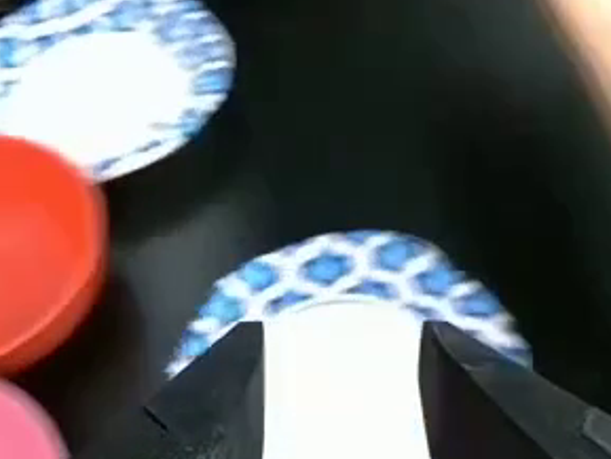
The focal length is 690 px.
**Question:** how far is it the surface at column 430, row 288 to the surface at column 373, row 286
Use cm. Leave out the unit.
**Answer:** 3.3

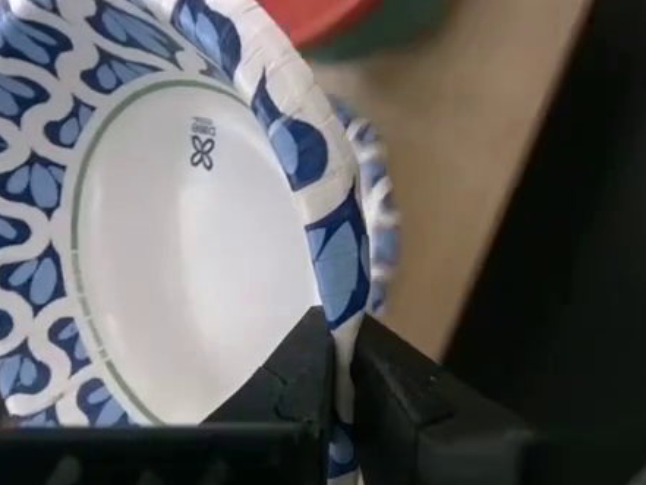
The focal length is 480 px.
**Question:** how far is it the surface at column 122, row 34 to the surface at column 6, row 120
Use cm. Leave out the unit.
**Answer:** 5.8

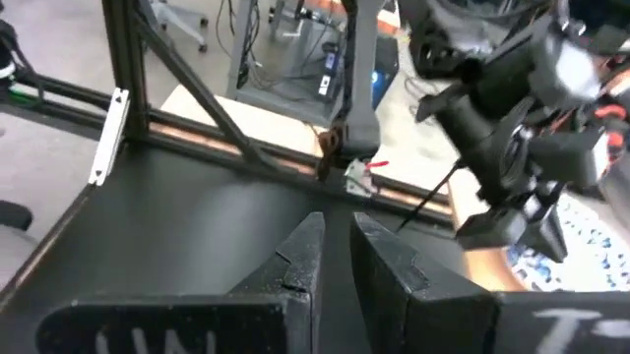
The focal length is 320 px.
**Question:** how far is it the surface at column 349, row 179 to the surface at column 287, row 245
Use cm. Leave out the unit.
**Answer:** 55.6

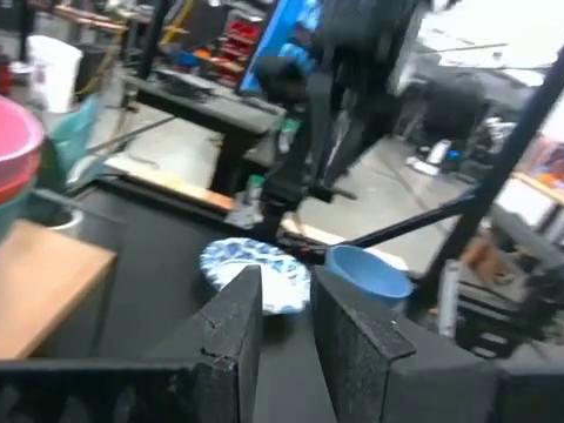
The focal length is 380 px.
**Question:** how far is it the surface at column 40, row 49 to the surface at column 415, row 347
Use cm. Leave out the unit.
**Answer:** 422.2

